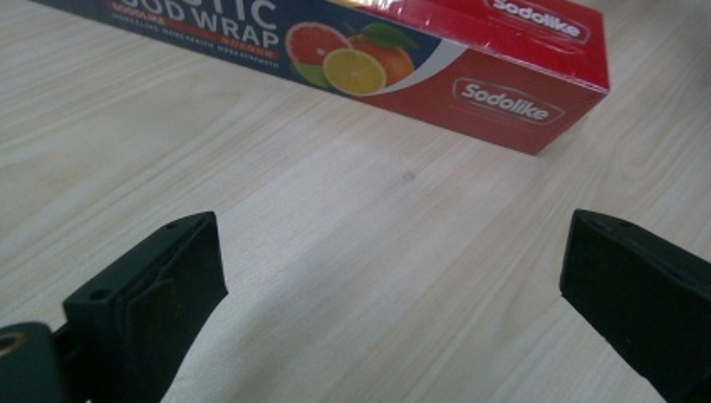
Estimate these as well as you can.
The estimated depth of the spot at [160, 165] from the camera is 15.7 centimeters.
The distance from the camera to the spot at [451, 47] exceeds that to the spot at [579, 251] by 6.3 centimeters.
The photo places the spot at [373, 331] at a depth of 14.3 centimeters.
